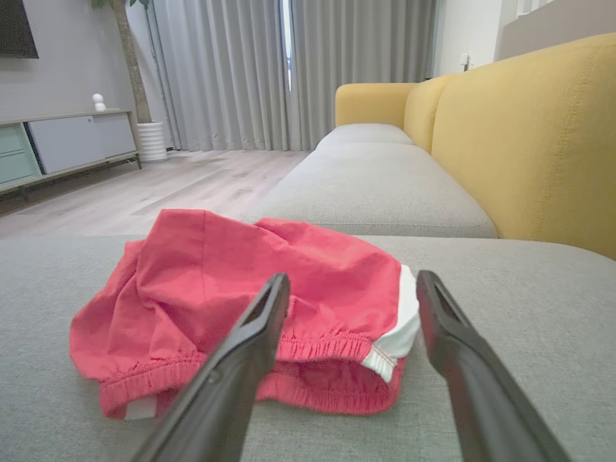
Prompt: I'd like the distance from the camera to the garment at (226, 283). (in cm) No need to be exact.
Response: 26

Prompt: Find the distance between the point at (575, 205) and the camera. (in cm) No need to be exact.
Response: 50

Prompt: How far away does the point at (360, 43) sit from the point where this was shot, in cm? No need to be exact.
Response: 329

